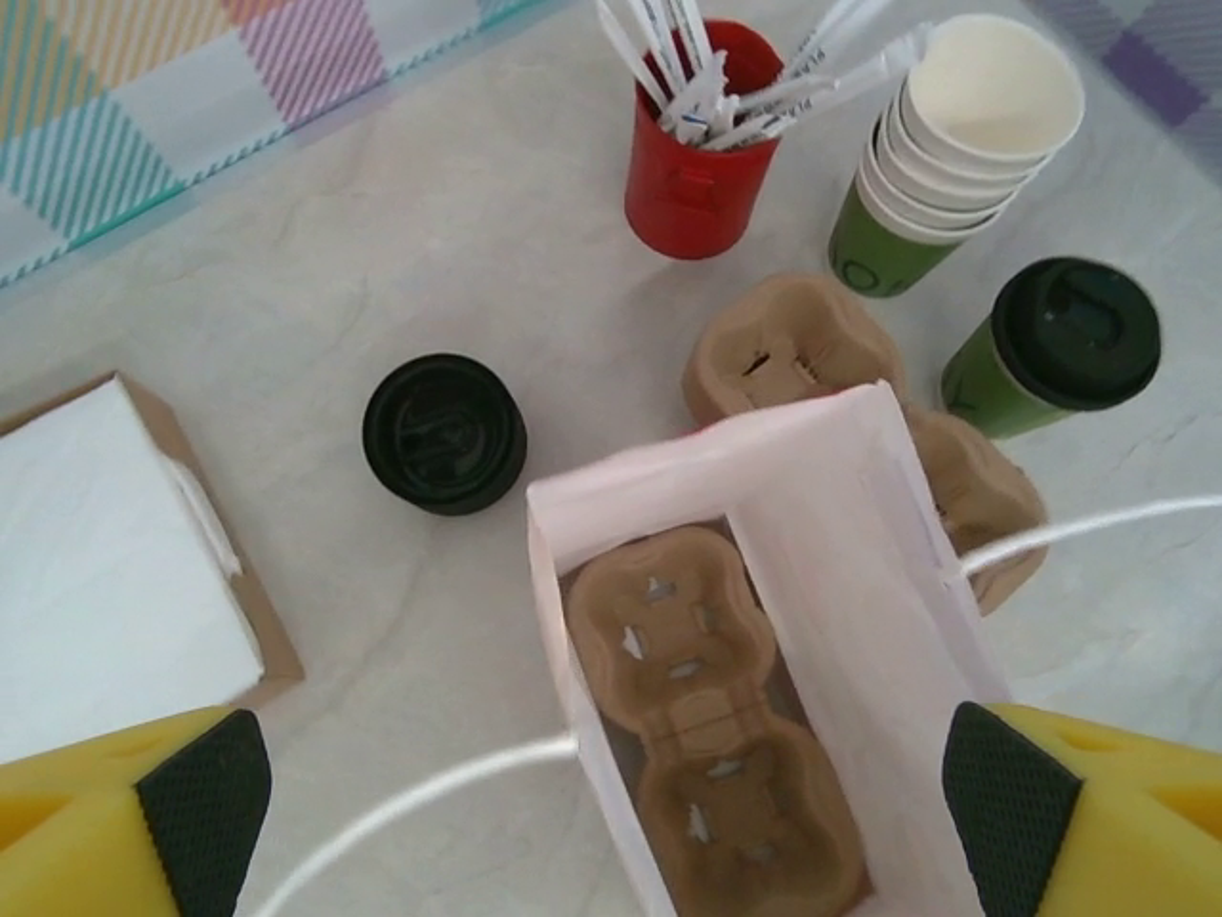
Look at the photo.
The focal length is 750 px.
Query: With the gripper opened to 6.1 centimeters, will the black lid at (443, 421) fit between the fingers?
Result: Nope
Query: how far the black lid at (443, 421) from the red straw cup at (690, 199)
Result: Roughly 20.3 centimeters
